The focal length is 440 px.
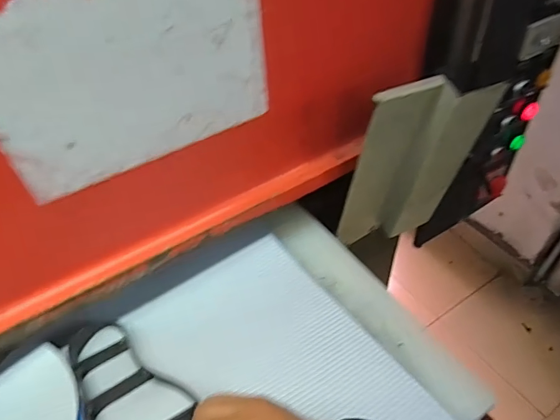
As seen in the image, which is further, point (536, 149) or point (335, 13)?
point (536, 149)

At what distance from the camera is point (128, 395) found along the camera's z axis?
0.418m

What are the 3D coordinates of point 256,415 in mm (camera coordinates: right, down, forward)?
(-18, 158, 322)

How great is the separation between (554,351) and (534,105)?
4.112ft

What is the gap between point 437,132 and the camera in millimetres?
556

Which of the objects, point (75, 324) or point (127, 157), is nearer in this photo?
point (127, 157)

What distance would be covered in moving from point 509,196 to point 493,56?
1.227 meters

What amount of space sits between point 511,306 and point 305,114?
4.923ft

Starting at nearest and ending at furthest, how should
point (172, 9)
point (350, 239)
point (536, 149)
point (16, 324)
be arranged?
point (172, 9) → point (16, 324) → point (350, 239) → point (536, 149)

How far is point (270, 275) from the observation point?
21.28 inches

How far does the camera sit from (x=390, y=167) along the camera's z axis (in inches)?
23.37

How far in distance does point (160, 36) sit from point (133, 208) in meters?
0.200

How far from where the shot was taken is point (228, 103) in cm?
47.2

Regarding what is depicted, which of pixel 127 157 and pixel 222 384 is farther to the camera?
pixel 222 384

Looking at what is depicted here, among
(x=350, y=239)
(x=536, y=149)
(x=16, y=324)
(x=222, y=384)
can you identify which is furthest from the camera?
(x=536, y=149)

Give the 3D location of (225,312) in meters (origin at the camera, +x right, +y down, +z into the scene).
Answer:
(-0.066, 0.126, 0.528)

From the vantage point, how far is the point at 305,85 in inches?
21.55

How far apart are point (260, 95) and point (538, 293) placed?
1784 mm

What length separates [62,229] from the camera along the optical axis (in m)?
0.483

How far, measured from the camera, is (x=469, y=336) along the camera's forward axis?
1561mm

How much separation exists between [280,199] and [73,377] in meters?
0.310

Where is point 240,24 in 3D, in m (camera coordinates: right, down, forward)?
(-0.035, -0.171, 0.431)

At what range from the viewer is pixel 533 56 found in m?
0.615
